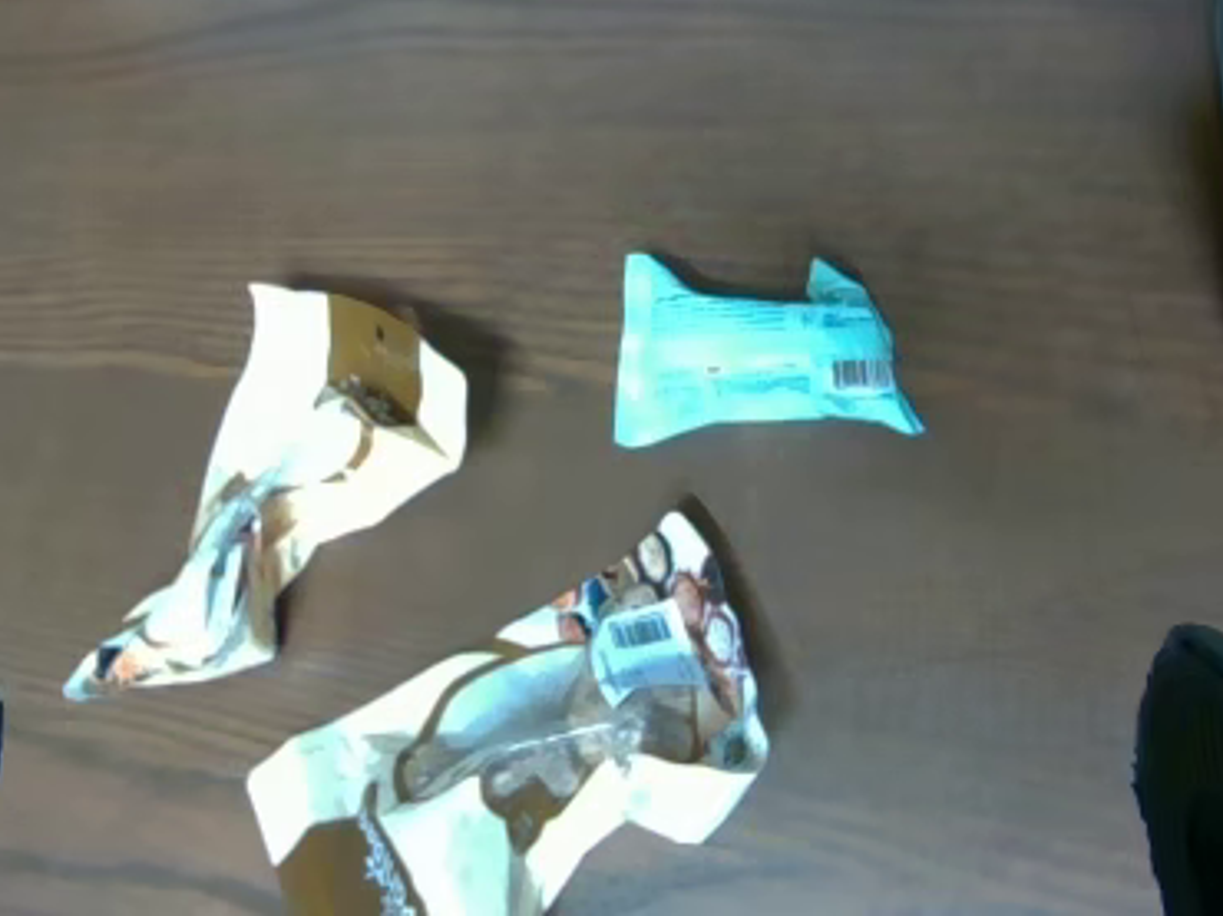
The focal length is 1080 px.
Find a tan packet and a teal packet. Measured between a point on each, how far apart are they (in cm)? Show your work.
Tan packet: pixel (342, 421), depth ≈ 47.6 cm
Teal packet: pixel (732, 358), depth ≈ 44.2 cm
Gap across the image ≈ 16.8 cm
Depth gap = 47.6 - 44.2 = 3.4 cm
Total distance = sqrt(gap across the image^2 + depth gap^2) = sqrt(16.8^2 + 3.4^2) = 17.1 cm
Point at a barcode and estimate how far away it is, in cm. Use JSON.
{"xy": [857, 375], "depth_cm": 42.7}
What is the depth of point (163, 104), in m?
0.661
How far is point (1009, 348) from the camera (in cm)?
44.7
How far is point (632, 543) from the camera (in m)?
0.465
